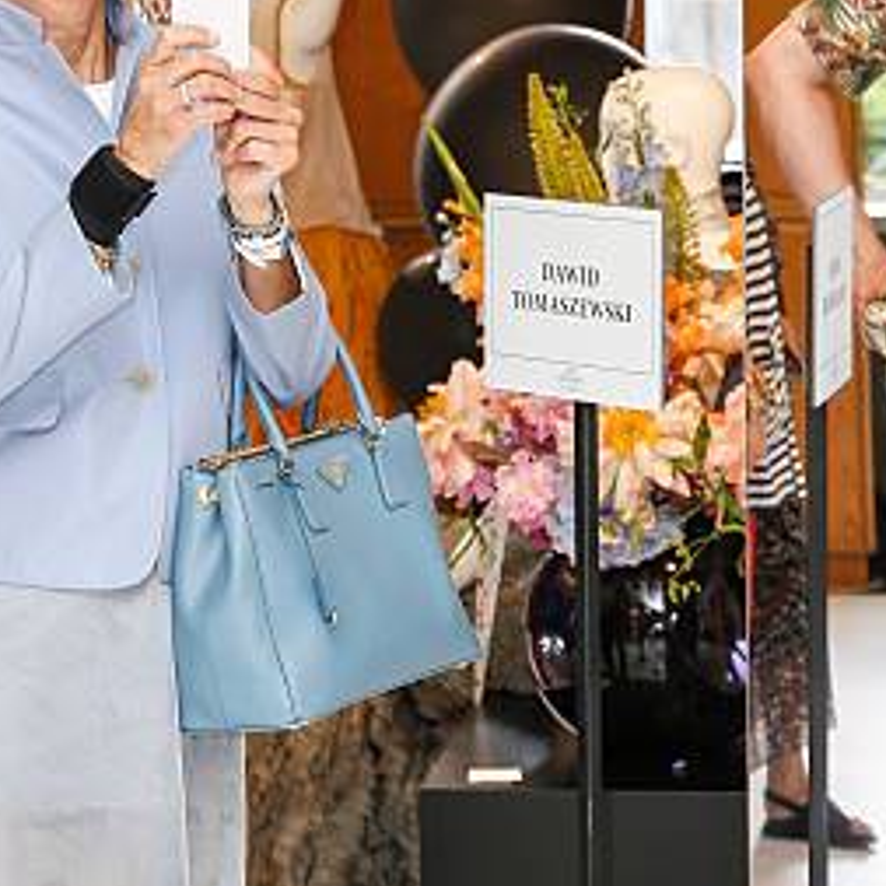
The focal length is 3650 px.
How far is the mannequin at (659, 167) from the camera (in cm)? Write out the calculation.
Edge pixels: (674, 63), (670, 258)
Real size ~ 25.1 cm
Size in pixels = sqrt((674 - 670)**2 + (258 - 63)**2) = 195 px
Distance from the camera = focal length * real size / size in pixels = 3650 * 25.1 / 195 = 469.8 cm
